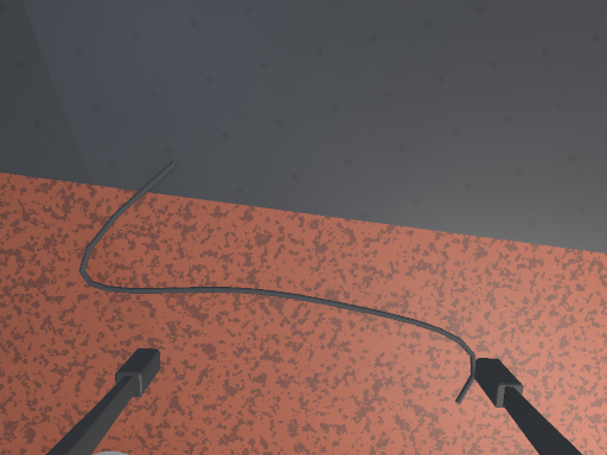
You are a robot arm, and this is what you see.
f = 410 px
Need depth of the point at 550,0 from the camera. Use cm.
27.3

Need depth of the point at 339,320 from the camera. Use cm.
27.2

Need depth of the point at 126,154 from the camera. Use cm.
26.1

Need depth of the point at 2,371 from the camera. Use cm.
26.1

Need depth of the point at 596,38 from the camera. Use cm.
27.5

Need depth of the point at 266,158 from the camera. Use cm.
26.6

please estimate depth for the point at 183,145
Use cm.
26.2

